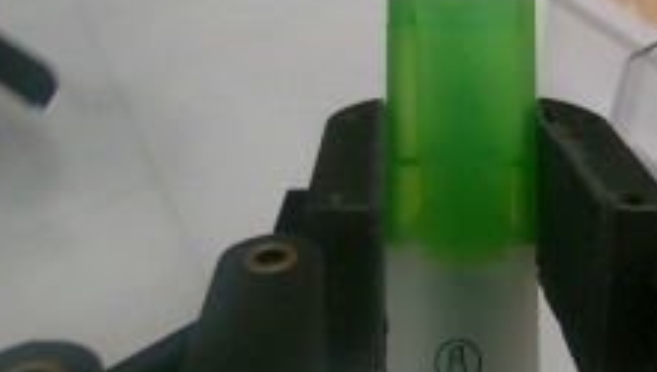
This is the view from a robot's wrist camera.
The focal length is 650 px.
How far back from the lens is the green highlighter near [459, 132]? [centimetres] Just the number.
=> 9.1
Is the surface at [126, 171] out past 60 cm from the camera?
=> no
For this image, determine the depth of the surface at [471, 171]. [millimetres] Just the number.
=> 91
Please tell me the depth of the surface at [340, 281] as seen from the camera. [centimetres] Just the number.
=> 7.7
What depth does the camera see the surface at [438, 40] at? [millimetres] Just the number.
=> 91
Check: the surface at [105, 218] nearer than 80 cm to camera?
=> yes
